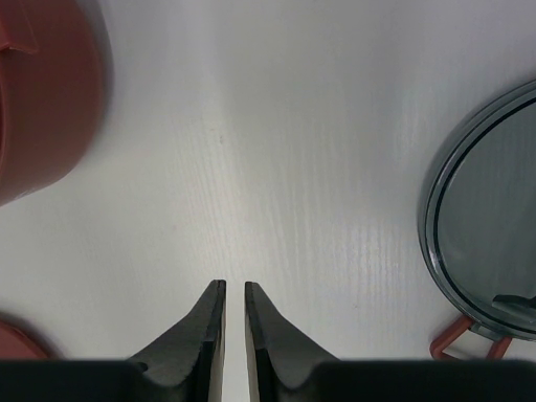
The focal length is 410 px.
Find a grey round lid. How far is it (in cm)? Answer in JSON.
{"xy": [496, 210], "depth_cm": 20.9}
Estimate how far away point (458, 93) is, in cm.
20.3
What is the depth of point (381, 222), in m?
0.236
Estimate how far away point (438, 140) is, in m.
0.213
